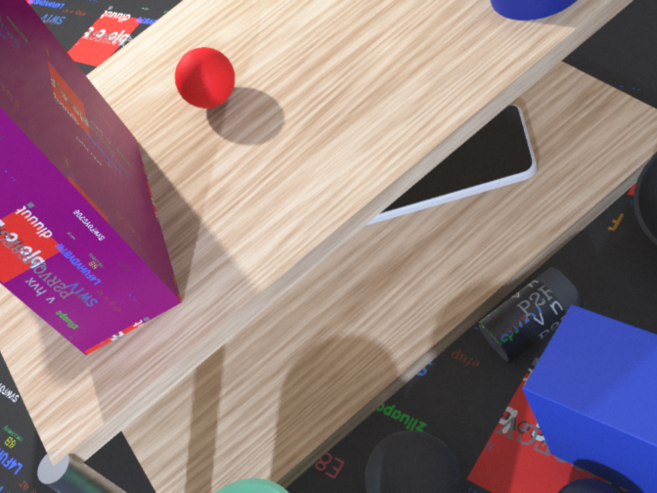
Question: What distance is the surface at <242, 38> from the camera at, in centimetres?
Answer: 60.9

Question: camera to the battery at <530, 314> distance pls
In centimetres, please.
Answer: 54.3

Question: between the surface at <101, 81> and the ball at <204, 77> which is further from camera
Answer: surface at <101, 81>

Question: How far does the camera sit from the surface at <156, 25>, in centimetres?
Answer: 66.4

